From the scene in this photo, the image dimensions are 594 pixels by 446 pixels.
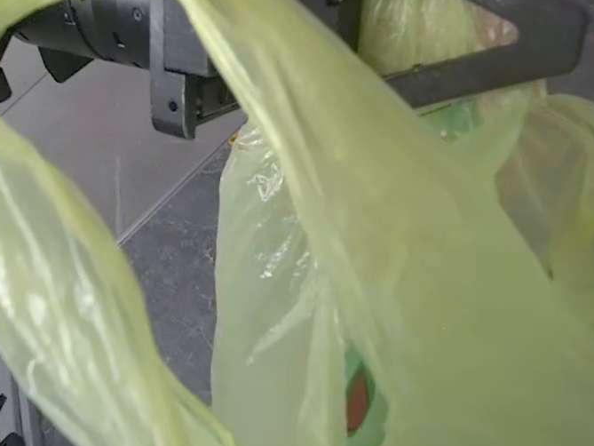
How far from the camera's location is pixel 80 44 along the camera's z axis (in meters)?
0.198

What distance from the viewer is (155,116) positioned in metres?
0.166

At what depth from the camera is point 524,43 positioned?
6.10 inches

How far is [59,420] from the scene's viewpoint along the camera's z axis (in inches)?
3.53

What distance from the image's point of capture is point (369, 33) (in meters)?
0.172
